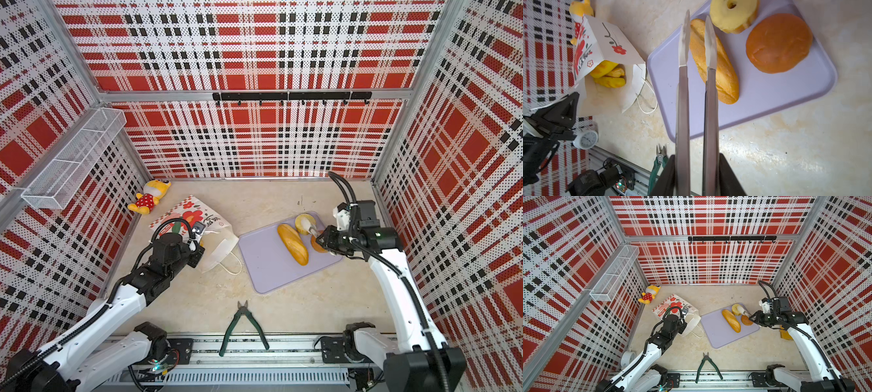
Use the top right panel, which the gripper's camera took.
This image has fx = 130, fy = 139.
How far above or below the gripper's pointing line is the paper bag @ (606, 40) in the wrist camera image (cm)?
3.1 cm up in the wrist view.
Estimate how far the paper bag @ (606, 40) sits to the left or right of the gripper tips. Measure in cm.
My estimate is 25.7 cm to the left.
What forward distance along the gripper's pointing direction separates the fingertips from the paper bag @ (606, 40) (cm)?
34.7 cm from the fingertips.
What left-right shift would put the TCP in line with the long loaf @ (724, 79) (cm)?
I'd say 6.0 cm to the right.
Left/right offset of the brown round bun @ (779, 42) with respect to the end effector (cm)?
That's 13.1 cm to the right.
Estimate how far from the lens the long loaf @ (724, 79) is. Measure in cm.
25.7 cm.
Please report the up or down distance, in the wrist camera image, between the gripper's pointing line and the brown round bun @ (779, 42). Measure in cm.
Go 5.6 cm up.
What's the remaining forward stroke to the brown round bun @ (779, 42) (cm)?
14.6 cm in the pointing direction.
